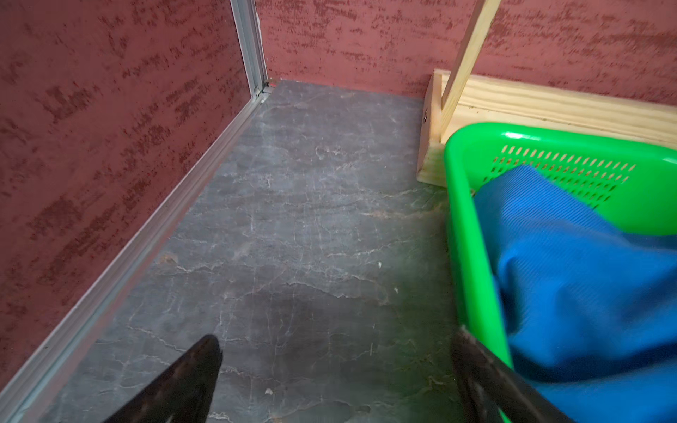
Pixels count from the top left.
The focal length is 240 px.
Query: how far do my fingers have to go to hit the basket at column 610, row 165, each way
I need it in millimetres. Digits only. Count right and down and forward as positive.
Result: (+282, -16, +174)
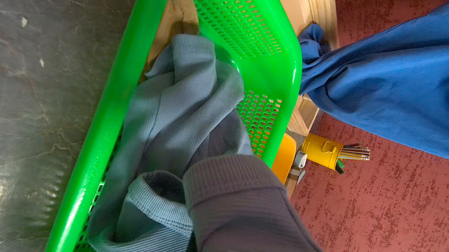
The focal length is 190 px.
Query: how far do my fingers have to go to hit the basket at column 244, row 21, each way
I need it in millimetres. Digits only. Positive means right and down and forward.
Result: (+44, -83, +191)
